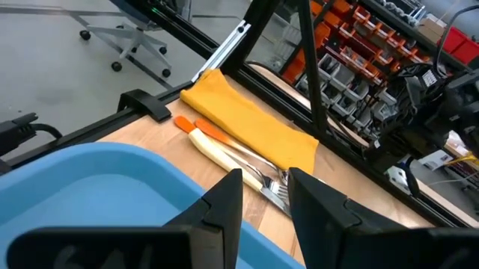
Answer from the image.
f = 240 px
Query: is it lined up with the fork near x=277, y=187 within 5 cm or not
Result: No
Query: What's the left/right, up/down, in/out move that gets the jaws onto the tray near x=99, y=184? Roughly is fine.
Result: Move the gripper 13 cm to the left, 5 cm down and 8 cm forward.
